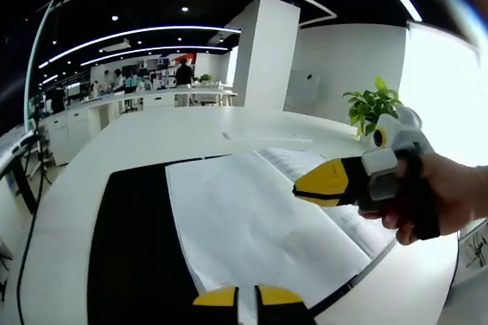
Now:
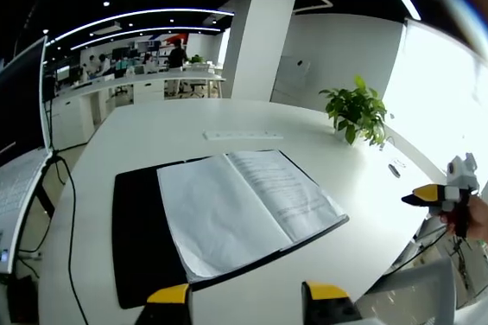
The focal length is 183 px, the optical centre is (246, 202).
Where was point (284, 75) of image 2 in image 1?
[294, 90]
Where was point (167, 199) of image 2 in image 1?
[178, 202]
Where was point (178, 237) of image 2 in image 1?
[195, 259]
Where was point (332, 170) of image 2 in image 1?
hidden
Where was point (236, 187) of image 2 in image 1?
[279, 187]
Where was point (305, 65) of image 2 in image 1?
[315, 79]
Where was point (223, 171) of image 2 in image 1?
[257, 168]
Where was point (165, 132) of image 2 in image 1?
[177, 131]
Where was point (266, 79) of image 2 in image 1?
[277, 95]
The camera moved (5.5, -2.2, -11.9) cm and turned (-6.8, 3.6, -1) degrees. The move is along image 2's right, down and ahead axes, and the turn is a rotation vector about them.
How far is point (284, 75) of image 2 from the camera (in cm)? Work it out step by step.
Same point in image 1: (294, 90)
Lens distortion: too large to triangulate
Depth: about 292.1 cm
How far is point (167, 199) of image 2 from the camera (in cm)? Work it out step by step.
Same point in image 1: (178, 202)
Lens distortion: too large to triangulate
Depth: about 34.1 cm
